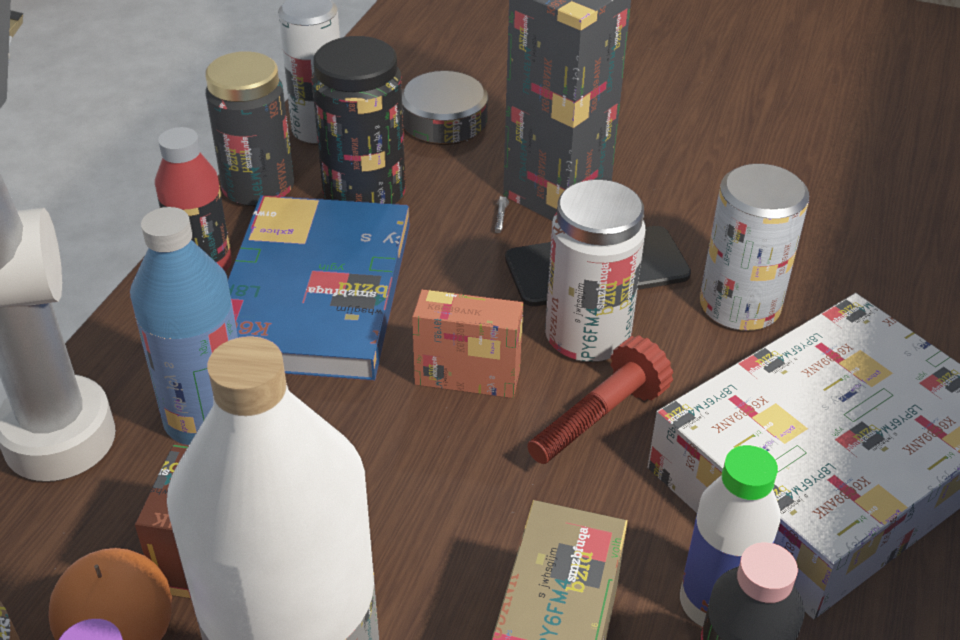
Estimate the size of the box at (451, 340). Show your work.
Physical size: about 7.9 cm
Edge pixels: (413, 336), (520, 350)
Size in the image = sqrt((520 - 413)^2 + (350 - 336)^2) = 108 px
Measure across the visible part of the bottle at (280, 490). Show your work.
Physical size: about 8.6 cm
Edge pixels: (167, 501), (364, 483)
Size in the image = sqrt((364 - 167)^2 + (501 - 483)^2) = 198 px
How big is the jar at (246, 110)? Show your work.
Physical size: about 12.4 cm
Edge pixels: (237, 52), (261, 195)
Size in the image = sqrt((261 - 237)^2 + (195 - 52)^2) = 145 px
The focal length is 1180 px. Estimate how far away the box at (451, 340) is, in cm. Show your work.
Distance from the camera = focal length * physical size / size in the image = 1180 * 7.9 / 108 = 86.3 cm
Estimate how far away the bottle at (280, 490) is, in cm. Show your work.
Distance from the camera = focal length * physical size / size in the image = 1180 * 8.6 / 198 = 51.3 cm
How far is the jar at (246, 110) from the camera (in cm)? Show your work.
Distance from the camera = focal length * physical size / size in the image = 1180 * 12.4 / 145 = 100.9 cm
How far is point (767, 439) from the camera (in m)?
0.781
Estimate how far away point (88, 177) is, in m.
2.450
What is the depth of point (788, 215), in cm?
86.5
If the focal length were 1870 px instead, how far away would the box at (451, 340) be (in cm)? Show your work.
Distance from the camera = focal length * physical size / size in the image = 1870 * 7.9 / 108 = 136.8 cm
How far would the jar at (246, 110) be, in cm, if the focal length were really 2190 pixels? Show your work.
Distance from the camera = focal length * physical size / size in the image = 2190 * 12.4 / 145 = 187.3 cm
